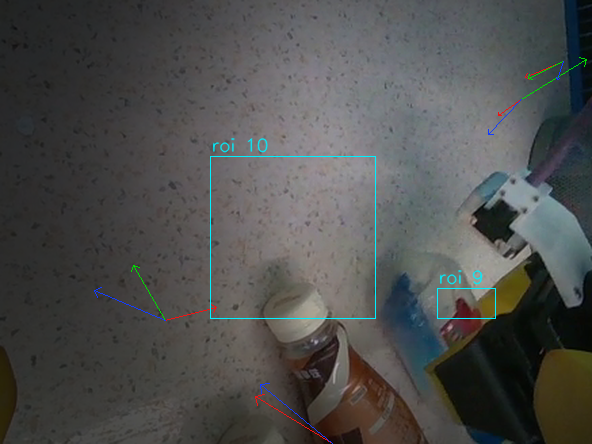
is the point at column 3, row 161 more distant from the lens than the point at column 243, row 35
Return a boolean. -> false
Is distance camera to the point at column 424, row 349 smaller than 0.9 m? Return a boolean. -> true
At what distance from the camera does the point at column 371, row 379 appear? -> roughly 0.296 m
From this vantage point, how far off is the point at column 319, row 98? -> roughly 0.329 m
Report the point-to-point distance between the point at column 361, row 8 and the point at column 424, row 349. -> roughly 0.237 m
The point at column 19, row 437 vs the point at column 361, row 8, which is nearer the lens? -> the point at column 19, row 437
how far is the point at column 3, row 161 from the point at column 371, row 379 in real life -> roughly 0.213 m
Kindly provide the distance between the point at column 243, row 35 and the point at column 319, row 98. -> roughly 0.067 m
